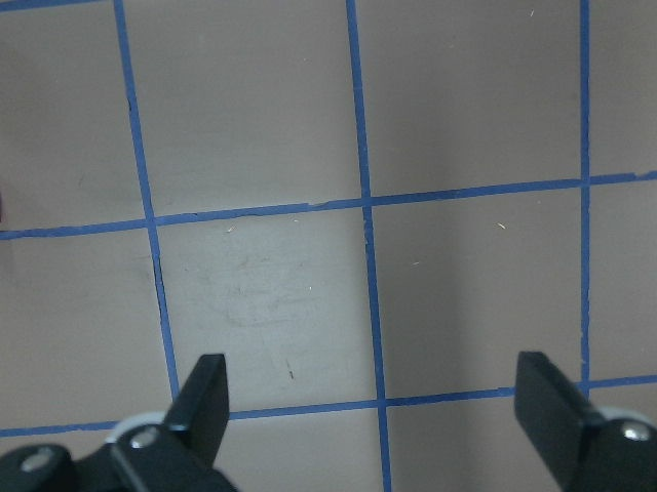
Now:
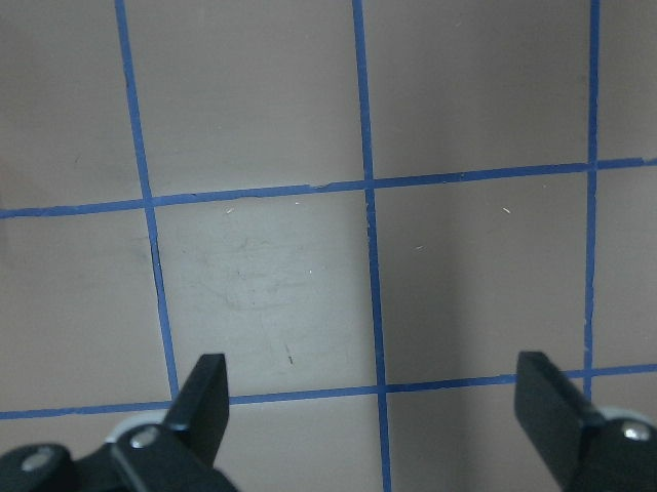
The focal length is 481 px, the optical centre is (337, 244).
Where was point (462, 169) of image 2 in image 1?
[457, 186]
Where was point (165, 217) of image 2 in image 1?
[167, 237]
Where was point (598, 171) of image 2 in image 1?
[591, 187]
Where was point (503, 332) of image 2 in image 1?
[501, 346]
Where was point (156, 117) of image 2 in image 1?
[158, 139]
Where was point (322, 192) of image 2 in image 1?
[321, 210]
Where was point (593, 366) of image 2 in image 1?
[590, 378]
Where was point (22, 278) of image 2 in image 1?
[27, 297]
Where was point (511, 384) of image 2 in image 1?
[510, 397]
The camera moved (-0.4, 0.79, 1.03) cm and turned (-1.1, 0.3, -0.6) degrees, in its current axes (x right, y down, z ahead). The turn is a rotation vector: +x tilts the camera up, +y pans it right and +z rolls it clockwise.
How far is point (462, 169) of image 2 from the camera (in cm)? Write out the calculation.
In image 1: (457, 186)
Lens distortion: small
Corrected for the turn = (457, 186) rotated by (1.1, -0.3, 0.6) degrees = (455, 178)
Parallax in y = 178 - 169 = 9 px, too small to triangulate
Estimated depth ~ 51.4 cm
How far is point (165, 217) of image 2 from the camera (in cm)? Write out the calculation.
In image 1: (167, 237)
Lens distortion: small
Corrected for the turn = (167, 237) rotated by (1.1, -0.3, 0.6) degrees = (164, 226)
Parallax in y = 226 - 217 = 9 px, too small to triangulate
Estimated depth ~ 52.1 cm
